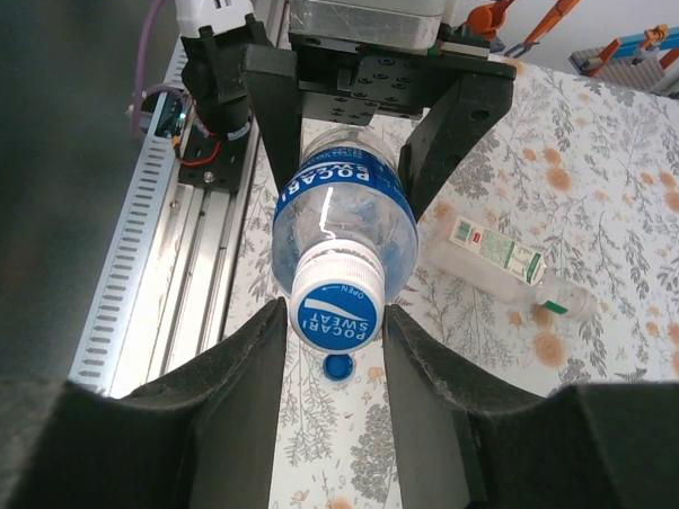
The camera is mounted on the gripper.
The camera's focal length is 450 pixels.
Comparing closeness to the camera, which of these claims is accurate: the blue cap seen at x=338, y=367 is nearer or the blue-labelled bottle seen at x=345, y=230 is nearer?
the blue-labelled bottle is nearer
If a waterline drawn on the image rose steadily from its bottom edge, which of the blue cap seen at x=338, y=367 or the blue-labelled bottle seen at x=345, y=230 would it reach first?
the blue cap
